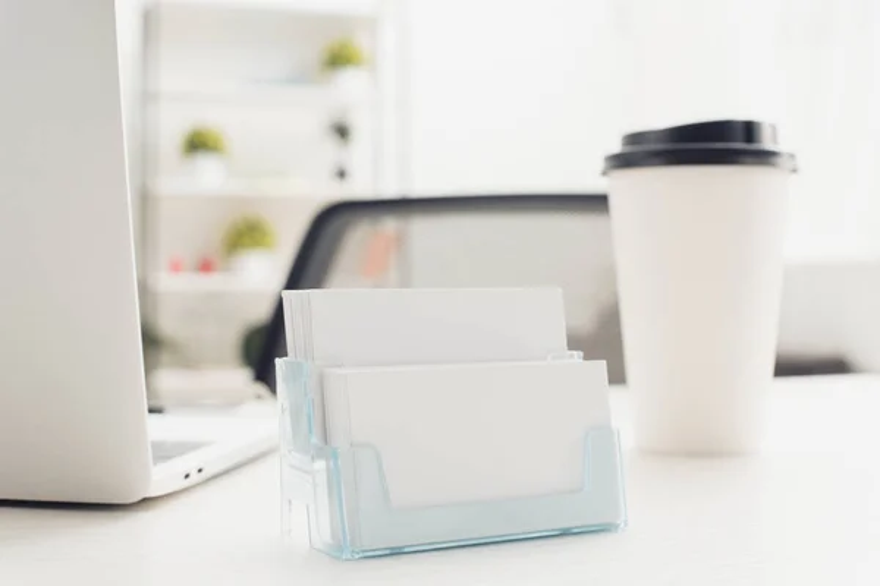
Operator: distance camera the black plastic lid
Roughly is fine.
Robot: 75 cm.
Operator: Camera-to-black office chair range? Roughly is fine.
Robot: 148 cm.
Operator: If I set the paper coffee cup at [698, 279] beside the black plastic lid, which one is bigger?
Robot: The paper coffee cup.
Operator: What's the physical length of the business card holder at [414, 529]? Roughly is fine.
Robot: 11 cm.
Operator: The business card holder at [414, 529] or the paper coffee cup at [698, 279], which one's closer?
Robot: The business card holder.
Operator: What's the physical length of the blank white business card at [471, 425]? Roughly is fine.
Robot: 9 cm.
